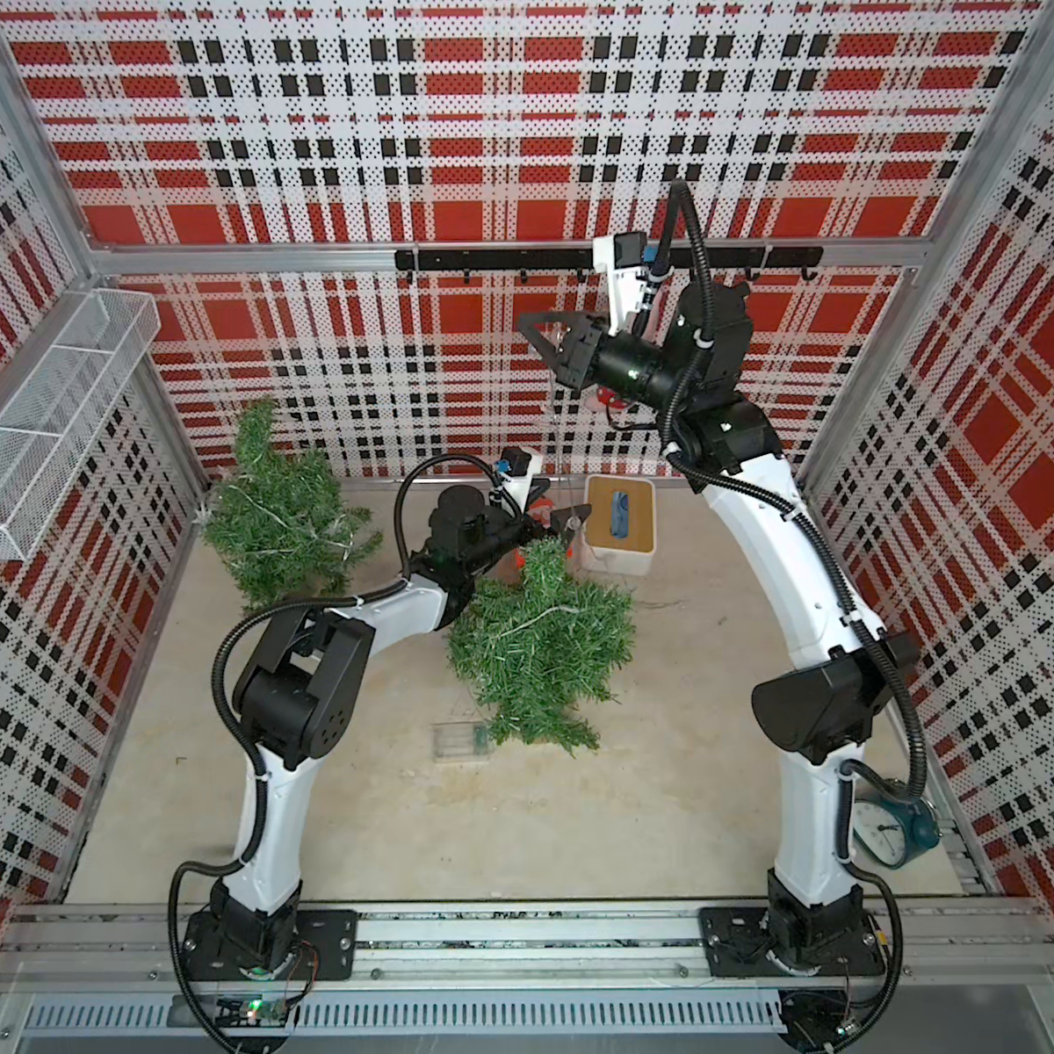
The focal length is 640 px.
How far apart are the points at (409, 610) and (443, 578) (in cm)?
10.6
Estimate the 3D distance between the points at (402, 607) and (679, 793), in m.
0.488
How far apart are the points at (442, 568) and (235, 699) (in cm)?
30.3
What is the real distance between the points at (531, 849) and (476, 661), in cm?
28.5
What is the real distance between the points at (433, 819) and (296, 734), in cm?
37.2
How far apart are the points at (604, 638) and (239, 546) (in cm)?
46.4
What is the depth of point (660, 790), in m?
0.870
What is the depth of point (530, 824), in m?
0.846
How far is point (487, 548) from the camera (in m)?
0.822
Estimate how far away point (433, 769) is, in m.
0.886
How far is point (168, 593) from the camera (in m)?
1.148
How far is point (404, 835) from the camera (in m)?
0.827
